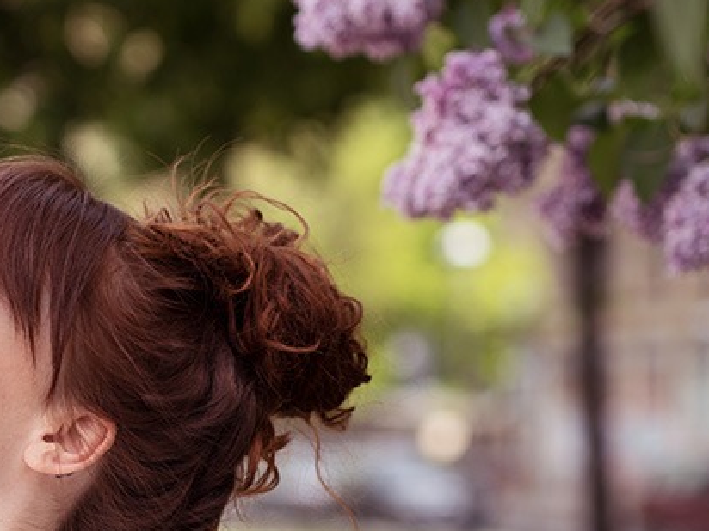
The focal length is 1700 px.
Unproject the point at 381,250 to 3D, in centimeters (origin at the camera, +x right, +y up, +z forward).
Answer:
(51, 29, 3235)

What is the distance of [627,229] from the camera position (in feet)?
6.72

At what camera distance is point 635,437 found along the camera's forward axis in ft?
124

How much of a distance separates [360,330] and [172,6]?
799cm

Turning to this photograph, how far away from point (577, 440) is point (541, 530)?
11.9 meters

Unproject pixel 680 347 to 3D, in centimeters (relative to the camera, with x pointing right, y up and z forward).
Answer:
(766, -194, 3990)

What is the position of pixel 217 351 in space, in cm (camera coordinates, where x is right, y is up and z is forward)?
(-13, -8, 168)

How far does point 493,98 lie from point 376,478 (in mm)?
31622

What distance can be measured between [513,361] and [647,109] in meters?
38.5

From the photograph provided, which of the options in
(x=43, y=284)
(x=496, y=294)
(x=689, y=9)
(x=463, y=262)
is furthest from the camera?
(x=496, y=294)

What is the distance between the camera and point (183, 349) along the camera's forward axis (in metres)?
1.65

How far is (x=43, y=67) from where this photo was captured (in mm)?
10091

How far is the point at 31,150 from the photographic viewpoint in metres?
1.85

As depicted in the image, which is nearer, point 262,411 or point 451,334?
point 262,411

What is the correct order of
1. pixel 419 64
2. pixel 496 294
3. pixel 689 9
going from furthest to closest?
1. pixel 496 294
2. pixel 419 64
3. pixel 689 9

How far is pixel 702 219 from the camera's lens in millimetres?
1915

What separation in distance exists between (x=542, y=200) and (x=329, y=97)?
8314 millimetres

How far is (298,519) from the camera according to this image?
3114 centimetres

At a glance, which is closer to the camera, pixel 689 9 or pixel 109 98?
pixel 689 9

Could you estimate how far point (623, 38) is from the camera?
1.88 meters

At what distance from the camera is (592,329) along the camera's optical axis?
16390mm

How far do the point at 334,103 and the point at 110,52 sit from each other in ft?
4.81

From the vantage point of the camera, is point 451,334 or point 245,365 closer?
point 245,365
